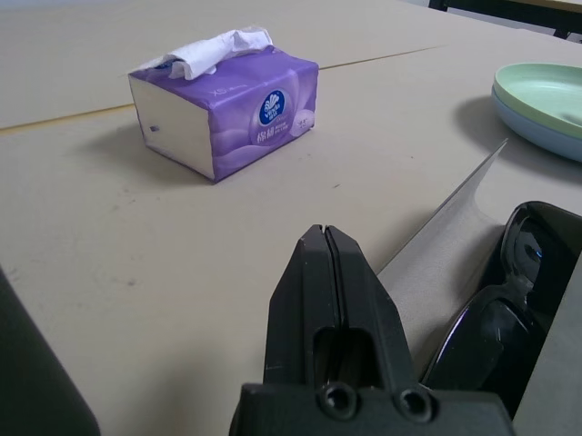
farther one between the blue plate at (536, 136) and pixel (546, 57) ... pixel (546, 57)
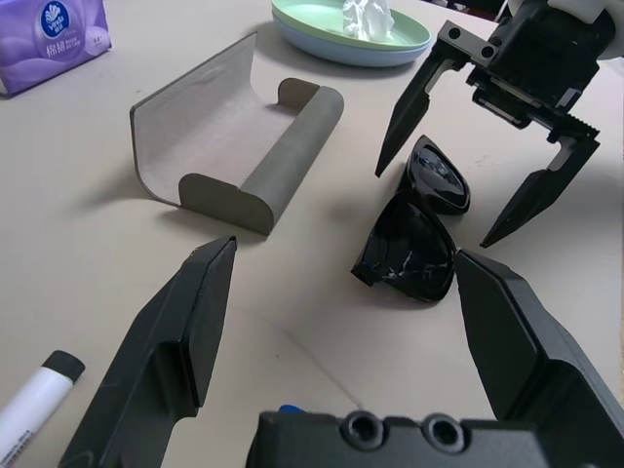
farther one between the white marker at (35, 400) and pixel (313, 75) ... pixel (313, 75)
